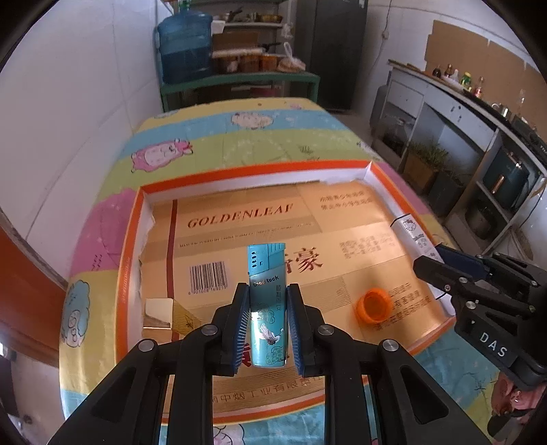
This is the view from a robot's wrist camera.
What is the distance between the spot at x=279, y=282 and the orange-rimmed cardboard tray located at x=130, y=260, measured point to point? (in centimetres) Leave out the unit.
13.7
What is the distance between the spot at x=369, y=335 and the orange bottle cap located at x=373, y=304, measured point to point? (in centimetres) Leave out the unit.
2.8
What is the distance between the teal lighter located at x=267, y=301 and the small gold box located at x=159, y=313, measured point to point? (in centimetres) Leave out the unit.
6.1
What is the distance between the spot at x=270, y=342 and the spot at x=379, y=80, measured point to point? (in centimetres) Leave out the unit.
242.7
